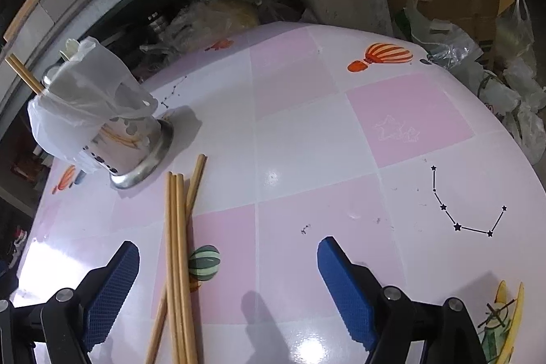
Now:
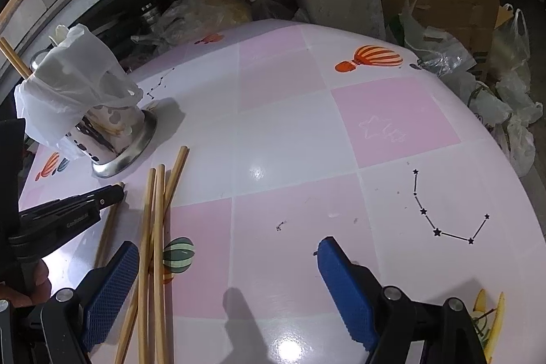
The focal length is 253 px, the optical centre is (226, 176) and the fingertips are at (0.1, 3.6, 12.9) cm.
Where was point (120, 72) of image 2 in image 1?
[134, 84]
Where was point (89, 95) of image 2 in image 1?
[105, 107]
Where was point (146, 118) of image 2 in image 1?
[163, 128]
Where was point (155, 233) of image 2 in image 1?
[179, 242]
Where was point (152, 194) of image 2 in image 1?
[172, 204]
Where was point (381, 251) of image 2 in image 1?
[403, 249]
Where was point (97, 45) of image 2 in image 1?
[109, 57]
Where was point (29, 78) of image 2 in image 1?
[43, 93]
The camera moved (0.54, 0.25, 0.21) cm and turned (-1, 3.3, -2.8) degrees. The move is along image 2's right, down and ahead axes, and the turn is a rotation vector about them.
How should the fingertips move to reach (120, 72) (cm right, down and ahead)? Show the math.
Same point in image 1: (134, 84)
Lens distortion: too large to triangulate
Estimated depth ≈ 26.6 cm
Right of the camera ≈ -12.7 cm
Down from the camera ≈ -12.4 cm
Offset = (right, down, depth) - fingertips = (-12.7, -12.4, 26.6) - (0.1, 3.6, 12.9) = (-12.8, -16.0, 13.7) cm
Between the fingers? no
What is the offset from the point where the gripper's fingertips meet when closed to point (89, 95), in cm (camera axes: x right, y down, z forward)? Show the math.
Same point in image 1: (105, 107)
Lens distortion: too large to triangulate
Estimated depth ≈ 22.7 cm
Right of the camera ≈ -14.3 cm
Down from the camera ≈ -8.5 cm
Offset = (right, down, depth) - fingertips = (-14.3, -8.5, 22.7) - (0.1, 3.6, 12.9) = (-14.4, -12.1, 9.8) cm
Between the fingers? no
